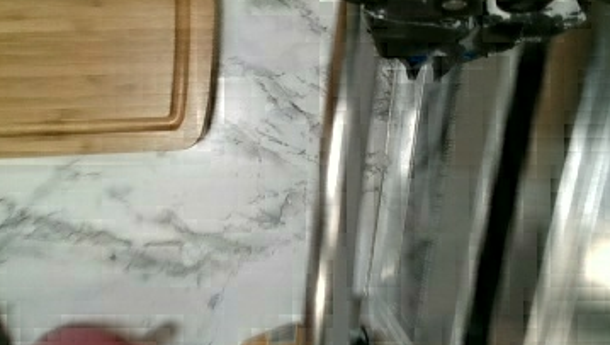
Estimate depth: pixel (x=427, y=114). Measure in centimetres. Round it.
33 centimetres
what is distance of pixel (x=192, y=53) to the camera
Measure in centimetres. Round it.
36 centimetres
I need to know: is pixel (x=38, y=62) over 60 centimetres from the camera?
no
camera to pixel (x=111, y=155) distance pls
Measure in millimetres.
393 millimetres
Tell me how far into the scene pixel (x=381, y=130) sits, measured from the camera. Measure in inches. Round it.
14 inches
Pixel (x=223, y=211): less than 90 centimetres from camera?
yes
